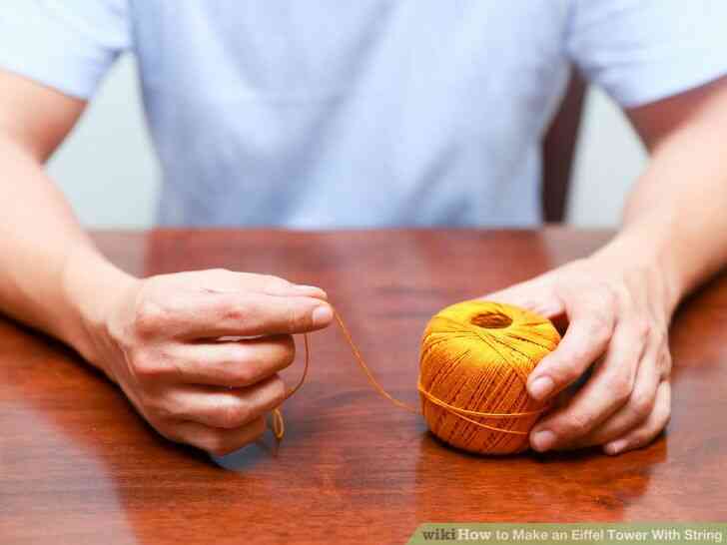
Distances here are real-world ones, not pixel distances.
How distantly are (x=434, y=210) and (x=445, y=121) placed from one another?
0.35ft

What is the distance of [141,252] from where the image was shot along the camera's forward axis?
0.84 m

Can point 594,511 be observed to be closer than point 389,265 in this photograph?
Yes

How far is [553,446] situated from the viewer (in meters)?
0.54

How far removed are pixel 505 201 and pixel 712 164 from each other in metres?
0.30

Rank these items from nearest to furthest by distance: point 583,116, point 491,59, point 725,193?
1. point 725,193
2. point 491,59
3. point 583,116

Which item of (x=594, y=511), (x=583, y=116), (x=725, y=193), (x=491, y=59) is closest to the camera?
(x=594, y=511)

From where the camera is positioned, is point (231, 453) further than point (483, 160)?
No

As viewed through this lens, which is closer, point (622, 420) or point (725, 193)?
point (622, 420)

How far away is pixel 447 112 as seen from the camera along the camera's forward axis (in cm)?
96

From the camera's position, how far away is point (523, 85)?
0.97 metres

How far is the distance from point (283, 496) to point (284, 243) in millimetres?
393

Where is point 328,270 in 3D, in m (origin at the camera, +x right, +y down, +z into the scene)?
(-0.03, 0.00, 0.81)

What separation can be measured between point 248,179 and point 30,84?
26cm

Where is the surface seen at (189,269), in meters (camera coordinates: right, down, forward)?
(-0.16, 0.00, 0.80)

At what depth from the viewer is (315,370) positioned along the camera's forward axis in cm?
65

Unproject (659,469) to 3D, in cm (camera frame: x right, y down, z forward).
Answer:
(18, 12, 54)

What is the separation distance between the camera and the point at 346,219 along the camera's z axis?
39.6 inches

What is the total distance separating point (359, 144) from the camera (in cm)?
98

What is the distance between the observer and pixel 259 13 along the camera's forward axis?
2.95ft

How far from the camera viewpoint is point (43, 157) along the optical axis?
83 cm

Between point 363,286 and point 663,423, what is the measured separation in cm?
30

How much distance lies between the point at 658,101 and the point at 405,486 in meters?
0.54
